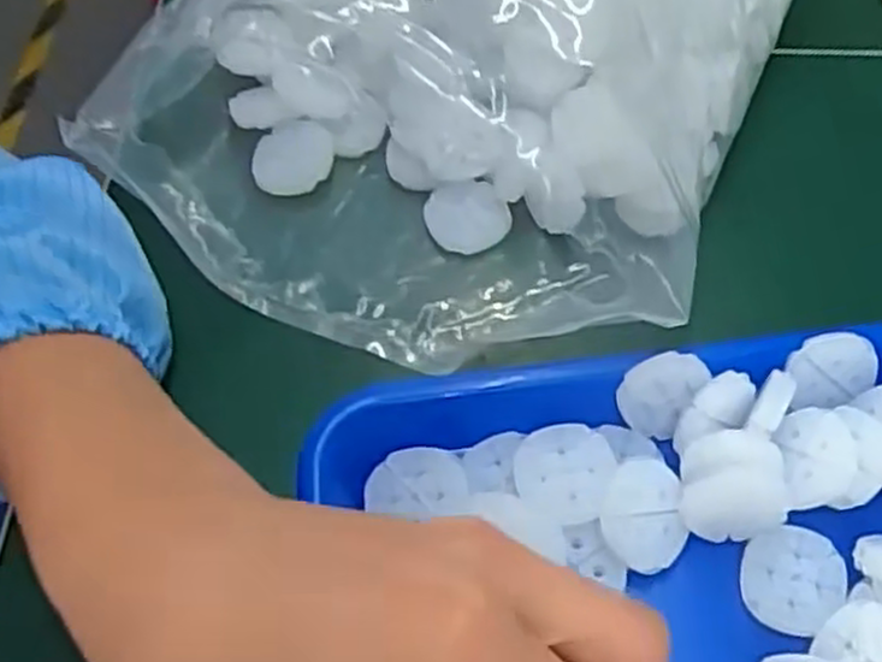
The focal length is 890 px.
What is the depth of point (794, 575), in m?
0.299
